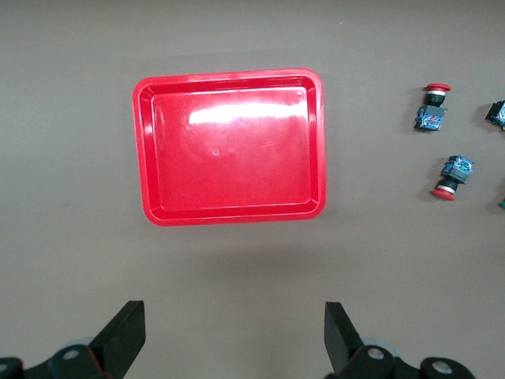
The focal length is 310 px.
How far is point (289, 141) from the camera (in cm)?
56.4
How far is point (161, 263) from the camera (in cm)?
60.0
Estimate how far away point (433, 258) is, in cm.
59.3
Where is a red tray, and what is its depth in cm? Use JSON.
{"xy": [230, 142], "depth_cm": 56.6}
